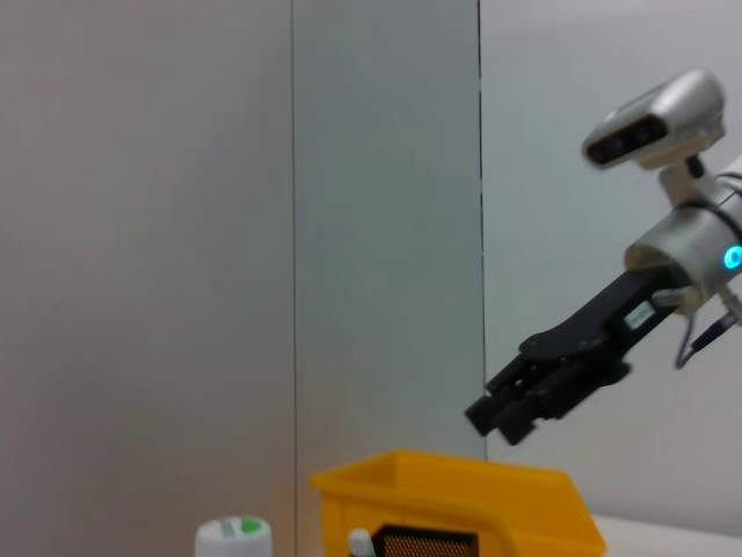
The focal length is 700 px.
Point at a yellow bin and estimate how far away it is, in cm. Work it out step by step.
Position in the image: (522, 511)
Endpoints: (321, 503), (583, 503)
Apparent size = 583 − 321 = 262 px
Physical size ≈ 22.9 cm
Depth = focal length × physical size ÷ apparent size = 700 × 22.9 ÷ 262 = 61.2 cm
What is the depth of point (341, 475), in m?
0.655
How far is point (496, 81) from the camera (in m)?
1.019
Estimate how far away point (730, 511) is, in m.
0.855
